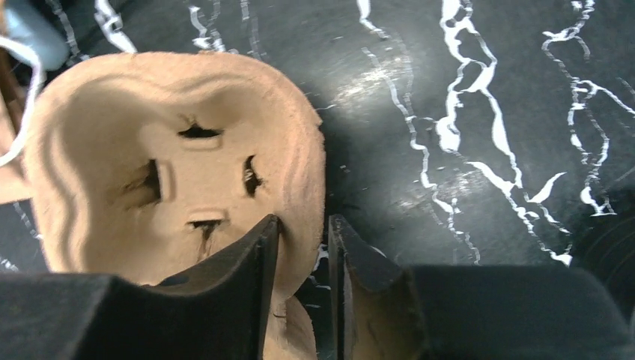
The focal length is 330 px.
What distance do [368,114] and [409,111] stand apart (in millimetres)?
24

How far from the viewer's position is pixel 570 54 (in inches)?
6.77

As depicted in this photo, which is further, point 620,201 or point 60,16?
point 60,16

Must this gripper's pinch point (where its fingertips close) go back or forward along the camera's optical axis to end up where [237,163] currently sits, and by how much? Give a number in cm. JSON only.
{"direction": "forward", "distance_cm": 2.1}

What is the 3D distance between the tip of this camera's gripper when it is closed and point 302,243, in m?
0.01

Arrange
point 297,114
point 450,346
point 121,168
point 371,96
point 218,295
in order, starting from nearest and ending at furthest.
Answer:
point 450,346 → point 218,295 → point 297,114 → point 121,168 → point 371,96

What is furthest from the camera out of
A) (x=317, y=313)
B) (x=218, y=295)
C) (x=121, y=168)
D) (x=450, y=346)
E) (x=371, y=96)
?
(x=317, y=313)

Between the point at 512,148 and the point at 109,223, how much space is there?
0.721 feet

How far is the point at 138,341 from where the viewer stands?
4.5 centimetres

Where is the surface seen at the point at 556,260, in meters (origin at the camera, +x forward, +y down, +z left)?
(0.194, 0.047, -0.144)

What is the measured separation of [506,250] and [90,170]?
231mm

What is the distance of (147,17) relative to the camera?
20.3 cm

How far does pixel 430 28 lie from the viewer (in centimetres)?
18.0

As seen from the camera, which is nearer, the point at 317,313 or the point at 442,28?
the point at 442,28

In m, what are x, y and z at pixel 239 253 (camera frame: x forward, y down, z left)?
(0.096, 0.021, 0.023)

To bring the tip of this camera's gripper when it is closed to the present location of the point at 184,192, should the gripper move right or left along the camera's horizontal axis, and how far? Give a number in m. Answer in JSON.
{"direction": "left", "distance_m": 0.064}

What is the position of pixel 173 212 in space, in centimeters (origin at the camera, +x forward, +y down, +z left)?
(17.7, 1.6, 7.9)

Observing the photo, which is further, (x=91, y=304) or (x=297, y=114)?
(x=297, y=114)

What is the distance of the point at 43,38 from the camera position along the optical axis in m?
0.20

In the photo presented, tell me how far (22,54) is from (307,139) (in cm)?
18.5

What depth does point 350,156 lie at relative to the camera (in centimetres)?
20.1

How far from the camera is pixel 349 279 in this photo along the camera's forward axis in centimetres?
8.9

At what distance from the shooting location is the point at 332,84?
194 millimetres

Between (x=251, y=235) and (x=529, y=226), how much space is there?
0.17 metres

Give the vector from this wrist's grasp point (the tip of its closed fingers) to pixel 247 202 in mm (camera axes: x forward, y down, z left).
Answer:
(27, -7, 31)

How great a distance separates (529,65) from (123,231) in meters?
0.23

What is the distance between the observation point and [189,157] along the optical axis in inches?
6.66
